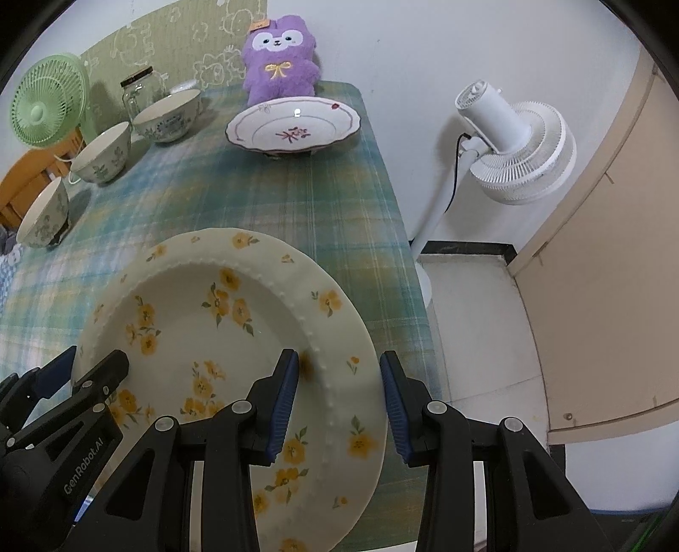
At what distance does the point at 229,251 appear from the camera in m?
0.14

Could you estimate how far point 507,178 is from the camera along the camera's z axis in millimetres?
407

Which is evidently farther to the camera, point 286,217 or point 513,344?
point 513,344

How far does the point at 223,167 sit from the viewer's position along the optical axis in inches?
11.07

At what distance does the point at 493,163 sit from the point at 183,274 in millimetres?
590

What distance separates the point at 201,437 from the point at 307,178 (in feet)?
0.88

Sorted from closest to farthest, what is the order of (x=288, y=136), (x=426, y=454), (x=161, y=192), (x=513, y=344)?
(x=426, y=454)
(x=161, y=192)
(x=288, y=136)
(x=513, y=344)

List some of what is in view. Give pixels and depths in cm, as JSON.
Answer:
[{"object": "white floor fan", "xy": [516, 142], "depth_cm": 37.6}, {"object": "red flower", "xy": [293, 128], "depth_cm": 31.8}]

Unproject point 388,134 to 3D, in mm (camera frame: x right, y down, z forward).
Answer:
(133, -411, 594)

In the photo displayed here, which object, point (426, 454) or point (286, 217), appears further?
point (286, 217)

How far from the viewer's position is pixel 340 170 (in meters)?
0.28

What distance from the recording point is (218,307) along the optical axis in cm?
14.5

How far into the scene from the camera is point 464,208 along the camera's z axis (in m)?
0.87

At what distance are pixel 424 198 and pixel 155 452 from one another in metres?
0.91

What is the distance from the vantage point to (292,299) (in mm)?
126

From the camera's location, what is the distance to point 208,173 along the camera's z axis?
0.28 m

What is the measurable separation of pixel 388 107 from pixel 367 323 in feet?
1.91

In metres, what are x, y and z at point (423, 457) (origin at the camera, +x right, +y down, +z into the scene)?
(0.025, 0.049, 0.063)
